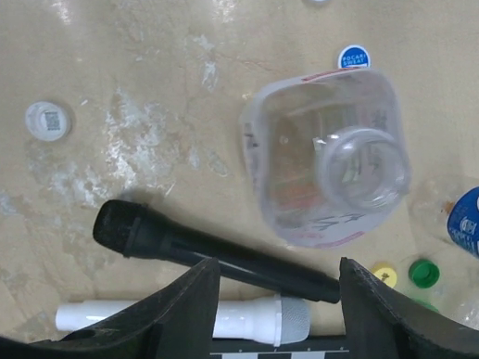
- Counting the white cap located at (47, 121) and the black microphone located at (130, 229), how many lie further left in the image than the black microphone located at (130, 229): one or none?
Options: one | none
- one
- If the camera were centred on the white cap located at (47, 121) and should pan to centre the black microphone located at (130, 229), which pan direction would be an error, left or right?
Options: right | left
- left
